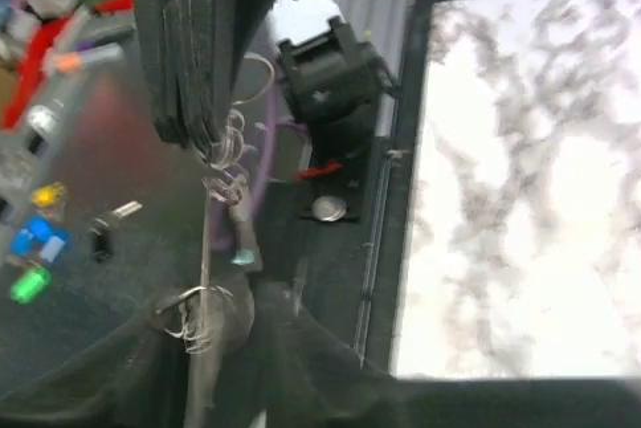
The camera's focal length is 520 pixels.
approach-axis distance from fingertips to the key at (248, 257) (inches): 9.2
